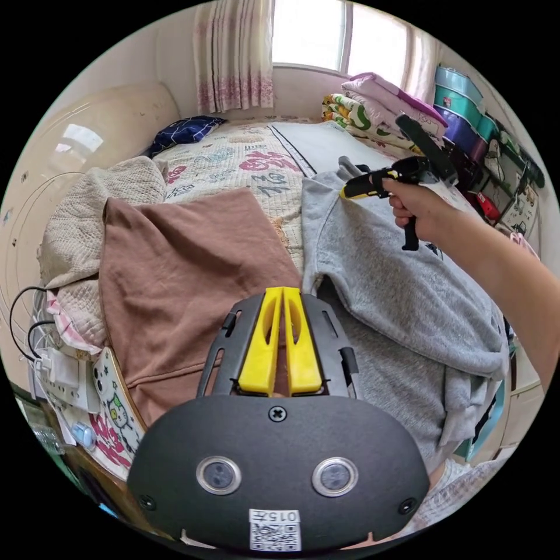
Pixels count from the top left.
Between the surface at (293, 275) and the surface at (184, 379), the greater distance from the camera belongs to the surface at (293, 275).
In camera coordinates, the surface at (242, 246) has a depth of 11 inches.
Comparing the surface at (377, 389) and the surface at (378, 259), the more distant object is the surface at (378, 259).
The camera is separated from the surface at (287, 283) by 10 inches.
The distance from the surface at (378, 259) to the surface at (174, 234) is 17 inches.
